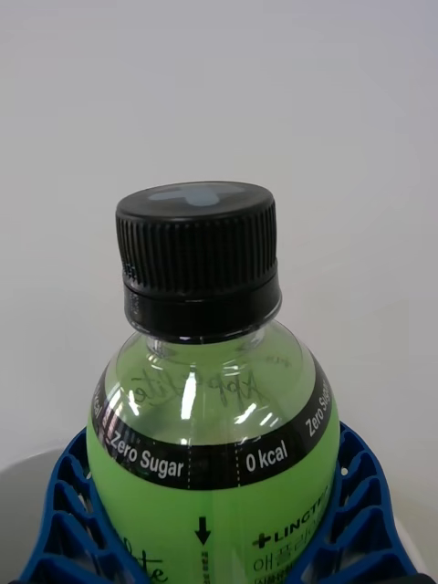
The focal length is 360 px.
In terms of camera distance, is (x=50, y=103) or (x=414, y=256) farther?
(x=50, y=103)

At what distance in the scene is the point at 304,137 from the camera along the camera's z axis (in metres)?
0.252

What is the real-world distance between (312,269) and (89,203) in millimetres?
203

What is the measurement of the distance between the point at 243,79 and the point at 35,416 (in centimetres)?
40.8

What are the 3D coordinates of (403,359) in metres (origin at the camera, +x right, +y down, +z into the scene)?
(0.143, 0.051, 0.272)

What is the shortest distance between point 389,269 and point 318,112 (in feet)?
0.402

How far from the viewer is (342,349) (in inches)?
11.12

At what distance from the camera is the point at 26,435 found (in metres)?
0.421

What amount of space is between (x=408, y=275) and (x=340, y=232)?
0.057 meters

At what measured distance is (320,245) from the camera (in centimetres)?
26.6

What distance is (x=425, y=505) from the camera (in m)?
0.301

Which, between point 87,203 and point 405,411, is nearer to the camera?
point 405,411

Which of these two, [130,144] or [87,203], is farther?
[87,203]

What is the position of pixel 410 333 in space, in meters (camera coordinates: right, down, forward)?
(0.144, 0.031, 0.267)

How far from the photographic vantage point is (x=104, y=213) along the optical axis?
0.319 m

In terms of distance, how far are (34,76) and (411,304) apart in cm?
35.4

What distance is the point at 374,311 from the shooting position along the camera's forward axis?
0.268 m

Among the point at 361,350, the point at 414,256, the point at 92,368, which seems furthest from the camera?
the point at 92,368

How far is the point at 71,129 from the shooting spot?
30.6 centimetres

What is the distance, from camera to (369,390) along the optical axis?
0.285 m

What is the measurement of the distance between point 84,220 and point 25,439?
0.920 ft

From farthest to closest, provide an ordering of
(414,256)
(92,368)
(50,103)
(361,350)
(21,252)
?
(92,368)
(21,252)
(50,103)
(361,350)
(414,256)

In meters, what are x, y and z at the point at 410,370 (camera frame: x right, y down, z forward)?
(0.149, 0.060, 0.274)
